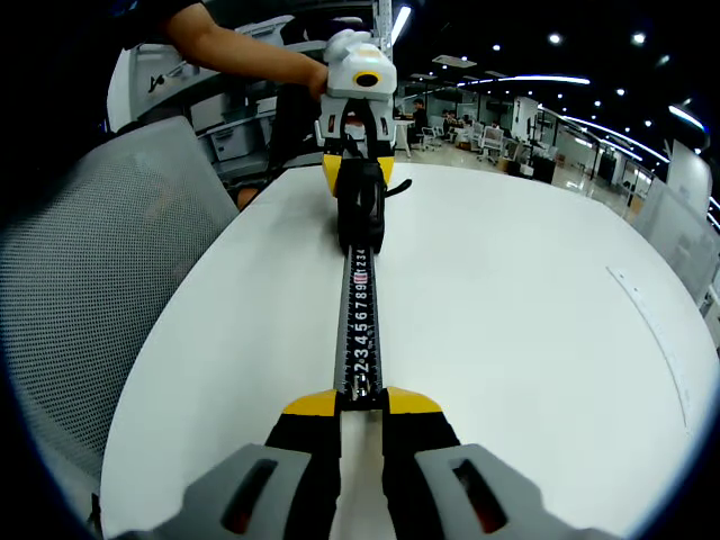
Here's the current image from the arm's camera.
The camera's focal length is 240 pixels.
<question>Find the depth of the case at x=360, y=203. A rough figure will do.</question>
<answer>Approximately 21 centimeters.</answer>
<question>Find the depth of the blade at x=360, y=326. A rough figure will do.</question>
<answer>Approximately 15 centimeters.</answer>
<question>Find the depth of pixel x=264, y=429. A rough figure will do.</question>
<answer>Approximately 11 centimeters.</answer>
<question>Find the depth of pixel x=240, y=234. A rough figure will do.</question>
<answer>Approximately 29 centimeters.</answer>
<question>Find the depth of pixel x=518, y=394. A rough figure will do.</question>
<answer>Approximately 12 centimeters.</answer>
